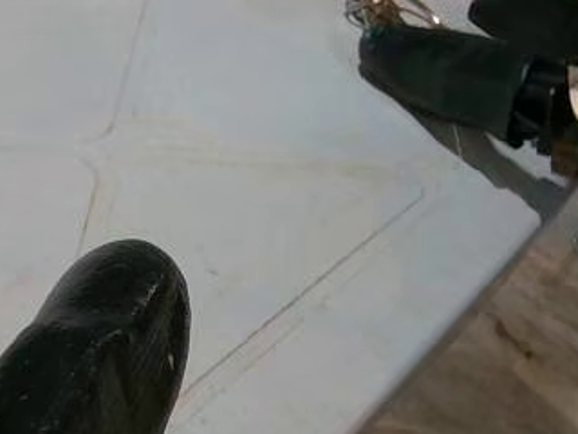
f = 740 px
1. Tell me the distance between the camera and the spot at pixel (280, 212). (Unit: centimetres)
19.7
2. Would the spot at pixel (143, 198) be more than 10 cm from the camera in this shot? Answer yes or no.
yes
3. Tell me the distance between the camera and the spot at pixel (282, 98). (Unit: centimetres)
23.1
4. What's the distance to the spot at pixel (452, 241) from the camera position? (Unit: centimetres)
20.4
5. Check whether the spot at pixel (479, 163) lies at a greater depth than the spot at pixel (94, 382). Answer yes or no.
yes
